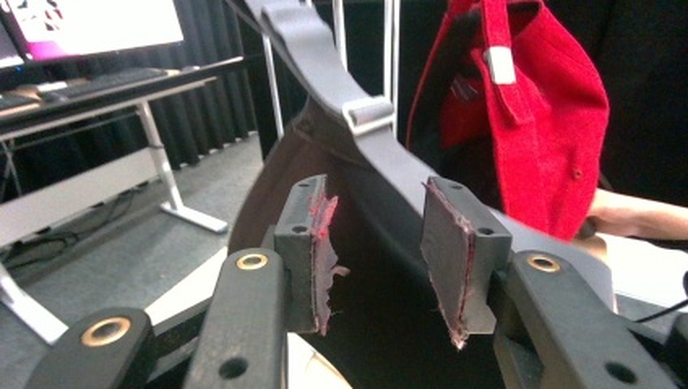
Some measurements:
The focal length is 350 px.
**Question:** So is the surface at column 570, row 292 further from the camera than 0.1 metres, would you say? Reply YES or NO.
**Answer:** NO

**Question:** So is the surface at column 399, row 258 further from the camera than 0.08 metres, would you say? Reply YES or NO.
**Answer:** YES

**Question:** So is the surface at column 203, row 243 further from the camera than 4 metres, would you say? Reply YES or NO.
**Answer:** NO

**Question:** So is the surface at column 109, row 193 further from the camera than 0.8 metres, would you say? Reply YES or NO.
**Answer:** YES

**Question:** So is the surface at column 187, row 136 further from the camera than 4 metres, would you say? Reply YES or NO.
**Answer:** NO

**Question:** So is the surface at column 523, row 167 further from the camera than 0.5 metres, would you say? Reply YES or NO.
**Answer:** NO

